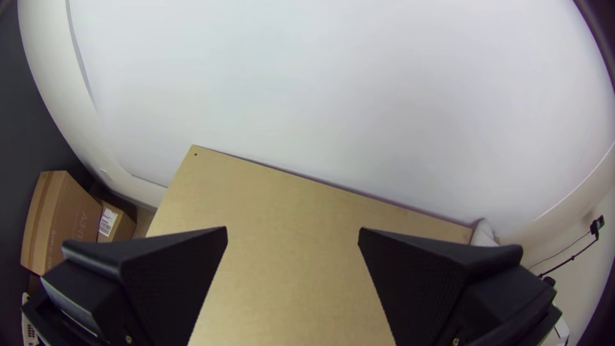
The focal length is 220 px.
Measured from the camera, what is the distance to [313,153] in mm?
492

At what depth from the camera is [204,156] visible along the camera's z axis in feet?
1.70

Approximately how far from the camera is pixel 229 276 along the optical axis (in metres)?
0.39

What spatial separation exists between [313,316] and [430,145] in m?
0.43

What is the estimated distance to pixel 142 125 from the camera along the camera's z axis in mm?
495

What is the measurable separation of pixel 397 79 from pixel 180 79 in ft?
1.29

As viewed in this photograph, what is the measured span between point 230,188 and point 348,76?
1.121 feet

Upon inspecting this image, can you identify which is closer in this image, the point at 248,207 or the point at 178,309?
the point at 178,309

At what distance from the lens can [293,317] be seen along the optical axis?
1.208 feet

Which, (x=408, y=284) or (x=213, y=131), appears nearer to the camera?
(x=408, y=284)

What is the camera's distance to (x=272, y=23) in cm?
26.5

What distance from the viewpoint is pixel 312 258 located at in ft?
1.46

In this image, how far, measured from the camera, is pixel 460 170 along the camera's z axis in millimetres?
439

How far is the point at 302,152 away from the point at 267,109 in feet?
0.44

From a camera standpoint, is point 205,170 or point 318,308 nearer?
point 318,308

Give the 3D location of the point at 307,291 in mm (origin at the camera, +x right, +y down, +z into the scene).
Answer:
(29, 235, 404)

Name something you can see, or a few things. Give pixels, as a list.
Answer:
- t-shirt [483, 233]

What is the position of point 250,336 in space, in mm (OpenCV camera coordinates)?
(-80, 303, 329)
